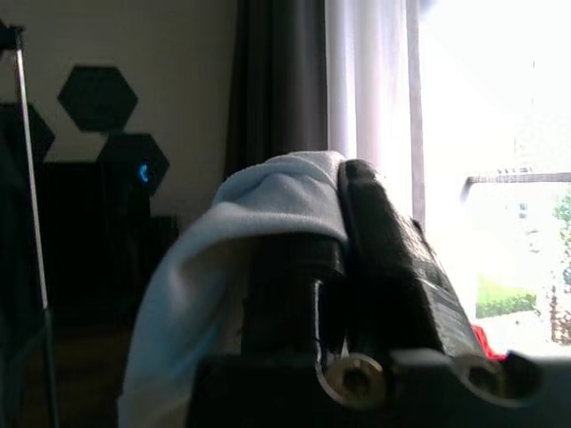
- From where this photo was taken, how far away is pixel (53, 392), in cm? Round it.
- 89 centimetres
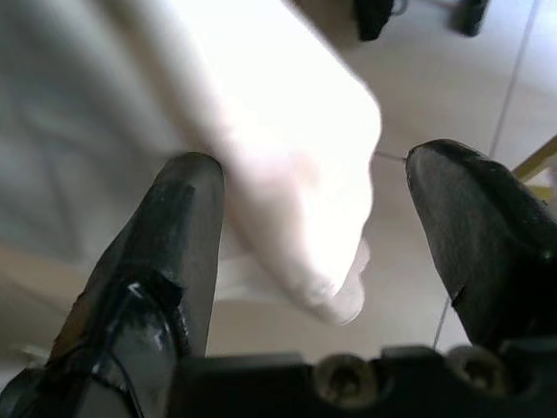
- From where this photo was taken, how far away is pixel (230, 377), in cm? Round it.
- 7 centimetres
